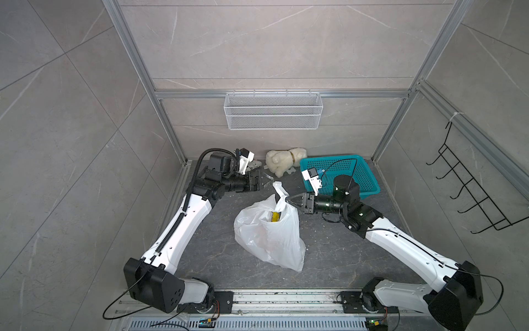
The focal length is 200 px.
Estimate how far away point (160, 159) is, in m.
1.023
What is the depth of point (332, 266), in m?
0.840
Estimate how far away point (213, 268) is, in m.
0.839
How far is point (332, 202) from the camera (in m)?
0.622
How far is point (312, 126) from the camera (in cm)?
97.0
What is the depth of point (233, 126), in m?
0.979
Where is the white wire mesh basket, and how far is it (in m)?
(281, 114), 0.957 m
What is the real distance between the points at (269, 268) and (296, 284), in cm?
12.0
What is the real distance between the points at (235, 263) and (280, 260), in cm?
20.6
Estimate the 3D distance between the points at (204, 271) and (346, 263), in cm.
59.2
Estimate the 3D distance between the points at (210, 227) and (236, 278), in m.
0.269
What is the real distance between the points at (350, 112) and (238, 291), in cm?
97.6
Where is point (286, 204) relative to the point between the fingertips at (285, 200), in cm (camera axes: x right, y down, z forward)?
0.5, 1.5, 0.3
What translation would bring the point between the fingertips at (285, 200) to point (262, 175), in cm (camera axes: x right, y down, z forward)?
-7.8, -8.2, -3.1
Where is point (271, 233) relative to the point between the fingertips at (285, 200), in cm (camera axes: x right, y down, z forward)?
-4.6, 12.1, 2.8
